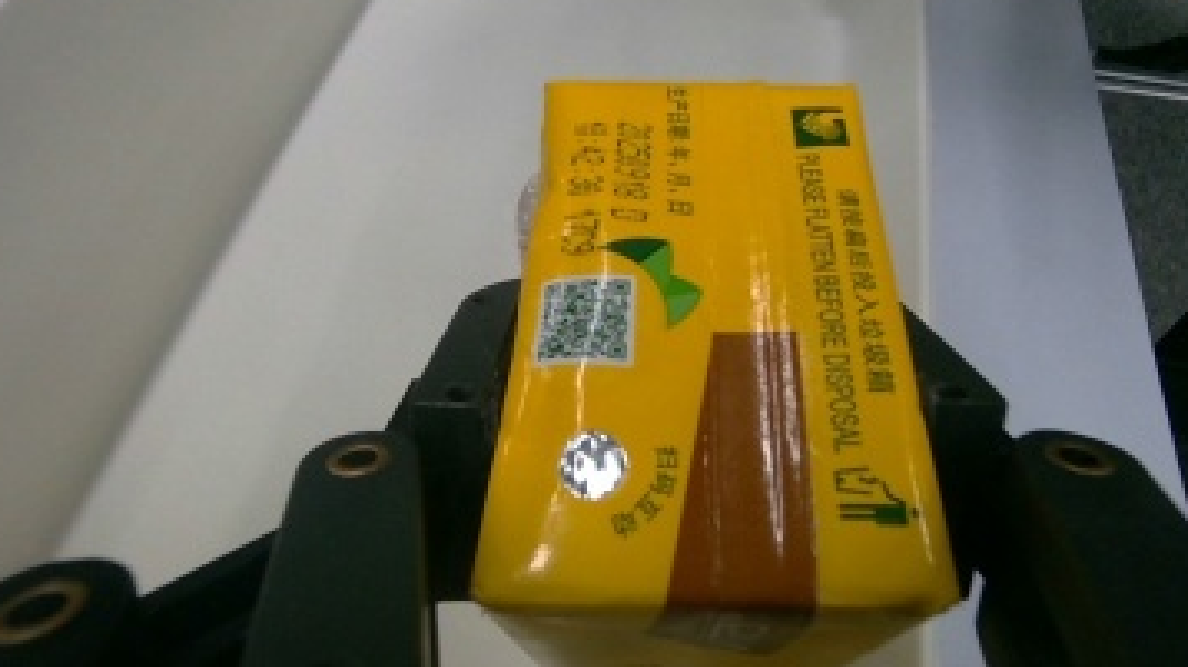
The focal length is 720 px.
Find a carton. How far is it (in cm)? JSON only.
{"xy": [711, 379], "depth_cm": 6.3}
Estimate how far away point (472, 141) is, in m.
0.228
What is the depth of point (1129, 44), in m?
1.216
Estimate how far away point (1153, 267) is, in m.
0.976
